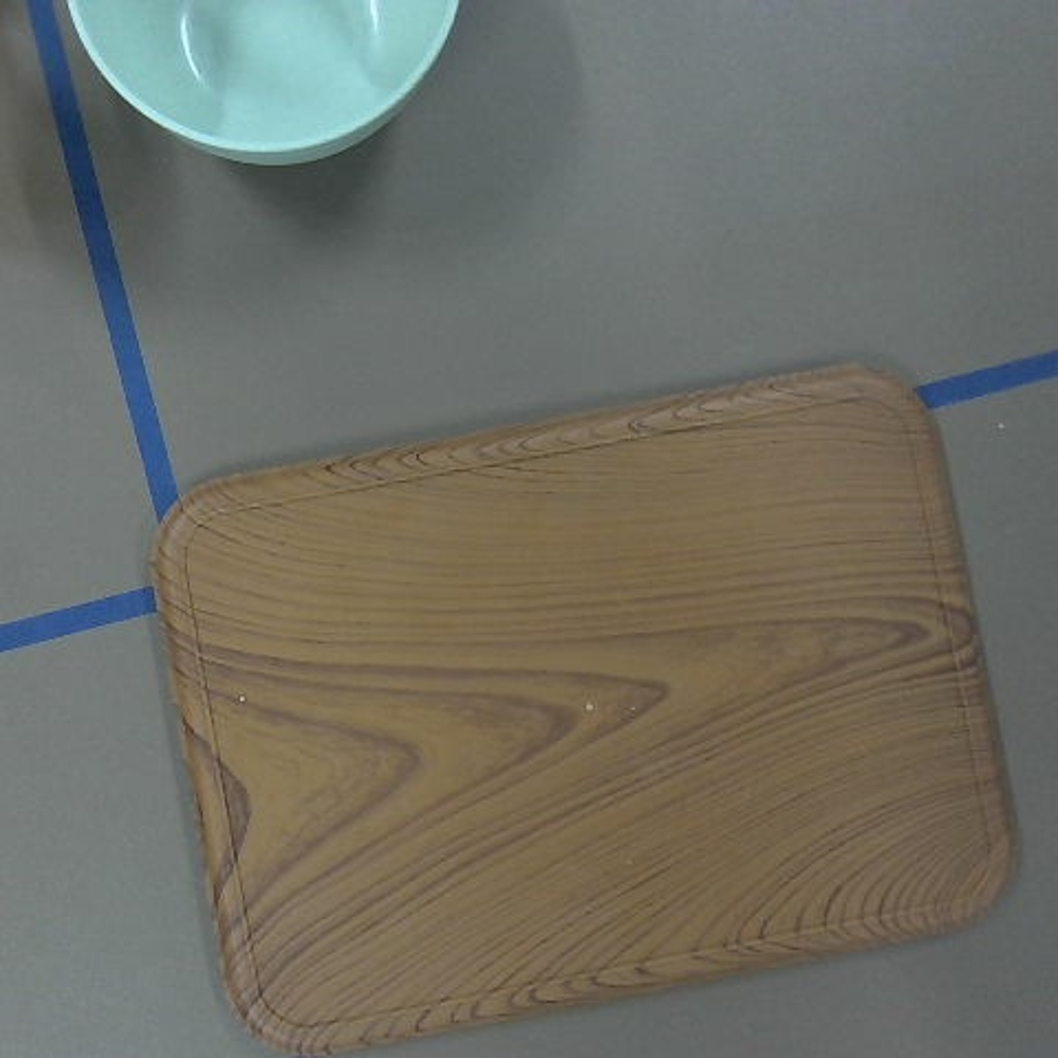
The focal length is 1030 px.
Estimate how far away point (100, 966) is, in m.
0.39
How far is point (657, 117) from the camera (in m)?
0.40
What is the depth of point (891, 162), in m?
0.40
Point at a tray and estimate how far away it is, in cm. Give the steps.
Pixel: (587, 706)
Endpoints: (194, 780), (975, 636)
Apparent size = sqrt((975 - 194)^2 + (780 - 636)^2) = 794 px
Real size ≈ 30.4 cm
Depth = focal length * real size / apparent size = 1030 * 30.4 / 794 = 39.4 cm
